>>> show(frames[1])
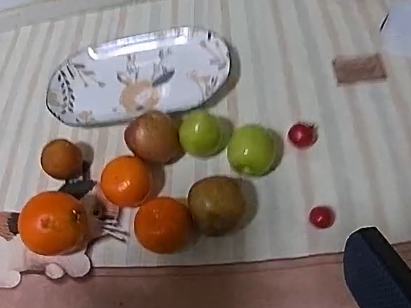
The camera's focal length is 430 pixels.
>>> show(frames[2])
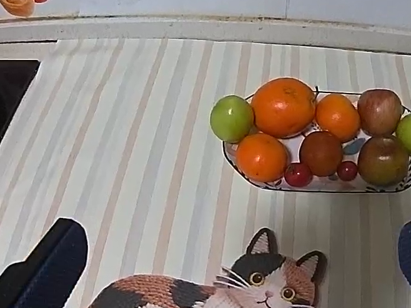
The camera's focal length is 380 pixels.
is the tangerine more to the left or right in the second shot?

right

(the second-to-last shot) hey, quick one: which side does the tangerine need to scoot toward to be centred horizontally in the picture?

right

